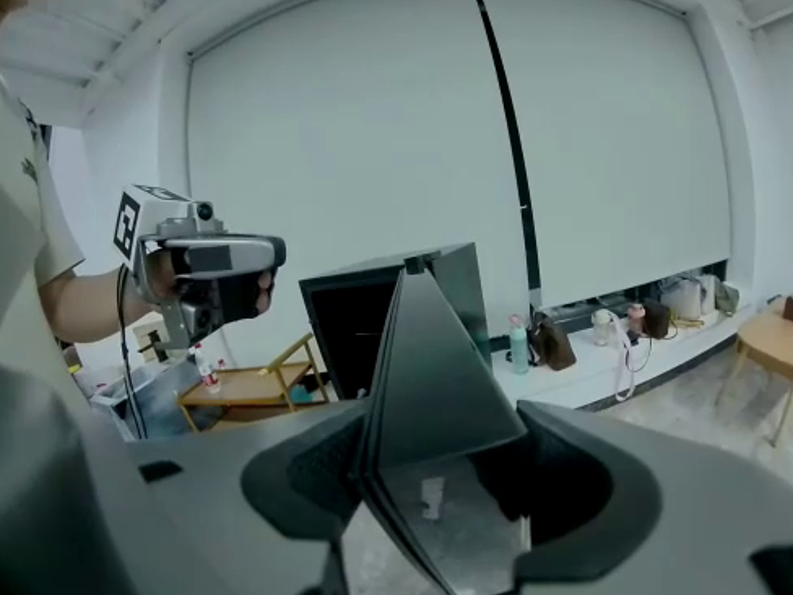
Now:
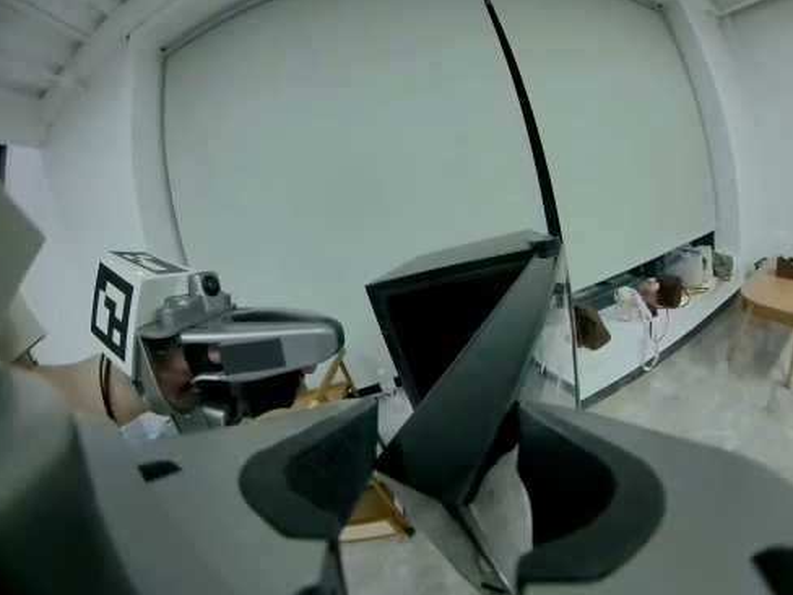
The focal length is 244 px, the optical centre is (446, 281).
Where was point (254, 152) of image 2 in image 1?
[258, 153]
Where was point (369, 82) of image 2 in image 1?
[359, 92]
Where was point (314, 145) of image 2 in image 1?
[306, 150]
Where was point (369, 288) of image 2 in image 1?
[301, 283]
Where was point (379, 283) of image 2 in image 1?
[309, 280]
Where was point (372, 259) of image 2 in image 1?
[348, 255]
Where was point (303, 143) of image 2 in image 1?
[297, 148]
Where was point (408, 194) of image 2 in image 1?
[384, 198]
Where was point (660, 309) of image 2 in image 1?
[642, 338]
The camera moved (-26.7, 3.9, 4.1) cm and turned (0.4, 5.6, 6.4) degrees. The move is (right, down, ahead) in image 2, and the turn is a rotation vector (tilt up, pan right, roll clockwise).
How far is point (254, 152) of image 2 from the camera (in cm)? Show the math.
Same point in image 1: (258, 153)
Lens distortion: too large to triangulate
Estimated depth ≈ 83.4 cm
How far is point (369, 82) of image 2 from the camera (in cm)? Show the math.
Same point in image 1: (359, 92)
Lens distortion: too large to triangulate
Estimated depth ≈ 87.2 cm
